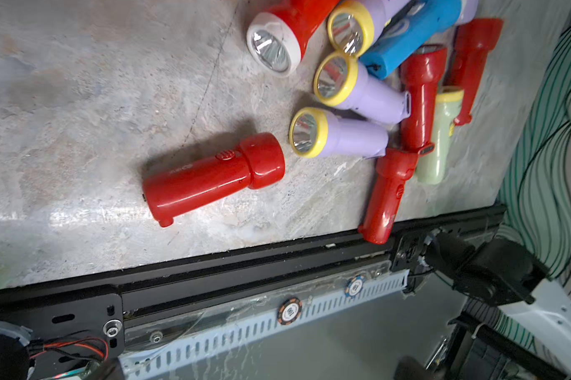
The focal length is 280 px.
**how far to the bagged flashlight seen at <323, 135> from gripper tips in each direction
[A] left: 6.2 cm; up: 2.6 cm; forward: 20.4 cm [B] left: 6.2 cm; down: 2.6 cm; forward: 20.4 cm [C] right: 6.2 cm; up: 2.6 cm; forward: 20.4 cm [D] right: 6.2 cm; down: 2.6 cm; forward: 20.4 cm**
C

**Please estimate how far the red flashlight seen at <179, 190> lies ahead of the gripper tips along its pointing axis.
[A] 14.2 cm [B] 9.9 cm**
A

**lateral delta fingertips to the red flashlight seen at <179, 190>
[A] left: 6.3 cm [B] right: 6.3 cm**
A

